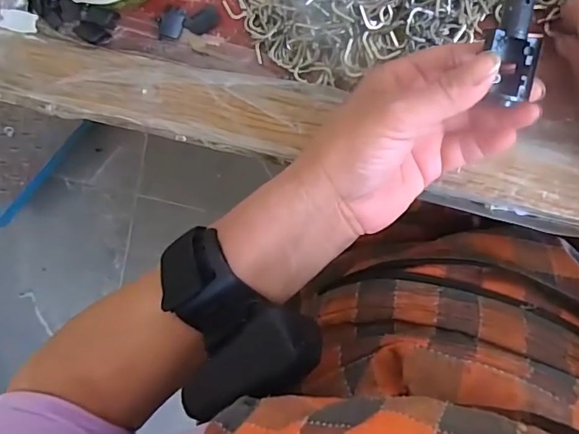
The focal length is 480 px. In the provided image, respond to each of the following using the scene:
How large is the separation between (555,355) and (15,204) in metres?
1.20

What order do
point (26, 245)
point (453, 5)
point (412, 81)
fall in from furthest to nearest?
point (26, 245), point (453, 5), point (412, 81)

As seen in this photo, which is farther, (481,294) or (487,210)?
(481,294)

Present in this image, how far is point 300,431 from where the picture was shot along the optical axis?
0.580ft

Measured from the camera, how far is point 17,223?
50.86 inches

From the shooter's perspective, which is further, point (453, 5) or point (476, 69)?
point (453, 5)

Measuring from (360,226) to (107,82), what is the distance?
0.625 ft

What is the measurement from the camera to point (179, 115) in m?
0.30

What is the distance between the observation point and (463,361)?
0.25 metres

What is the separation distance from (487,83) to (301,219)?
0.10m

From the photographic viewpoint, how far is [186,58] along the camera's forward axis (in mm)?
310

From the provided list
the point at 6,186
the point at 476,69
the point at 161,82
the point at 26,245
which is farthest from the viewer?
the point at 26,245

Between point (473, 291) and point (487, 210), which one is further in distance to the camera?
point (473, 291)

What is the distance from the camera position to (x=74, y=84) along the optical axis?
311 mm

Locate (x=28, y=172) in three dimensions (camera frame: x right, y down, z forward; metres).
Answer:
(-0.591, -0.110, 1.123)

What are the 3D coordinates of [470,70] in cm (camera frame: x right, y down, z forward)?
(7.9, -6.4, 19.7)

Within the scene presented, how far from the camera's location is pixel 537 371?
24.7cm

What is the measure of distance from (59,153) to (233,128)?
3.175ft

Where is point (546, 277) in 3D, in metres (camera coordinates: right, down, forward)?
(0.177, 0.040, 0.327)

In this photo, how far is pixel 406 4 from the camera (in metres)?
0.25

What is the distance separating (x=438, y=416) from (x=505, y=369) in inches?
3.55

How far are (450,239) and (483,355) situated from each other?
110 mm

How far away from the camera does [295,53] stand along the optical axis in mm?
283
